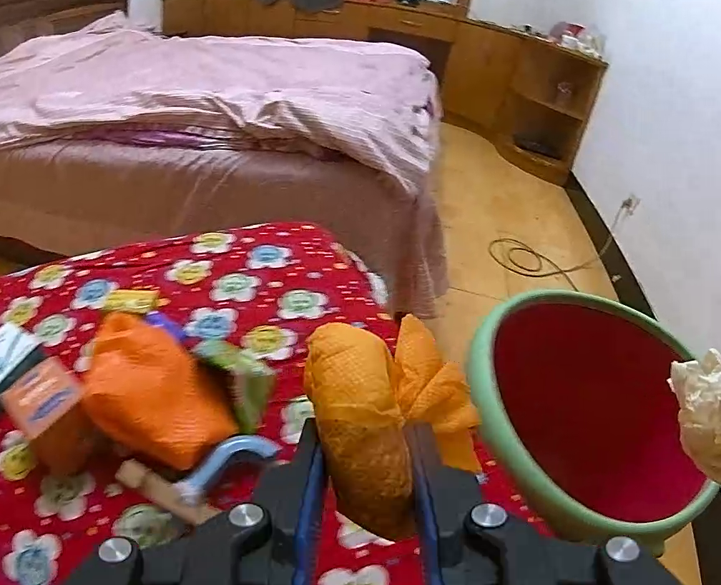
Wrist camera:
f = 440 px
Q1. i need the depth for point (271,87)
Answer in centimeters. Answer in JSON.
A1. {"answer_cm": 111.3}

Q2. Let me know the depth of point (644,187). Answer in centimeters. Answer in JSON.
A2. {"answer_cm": 144.9}

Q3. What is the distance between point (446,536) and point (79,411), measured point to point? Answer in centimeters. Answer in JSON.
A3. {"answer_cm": 21.1}

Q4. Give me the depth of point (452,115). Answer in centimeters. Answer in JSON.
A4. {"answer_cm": 293.2}

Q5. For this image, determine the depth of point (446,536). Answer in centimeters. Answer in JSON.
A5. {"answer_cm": 7.0}

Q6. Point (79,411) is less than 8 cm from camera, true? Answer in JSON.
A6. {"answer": false}

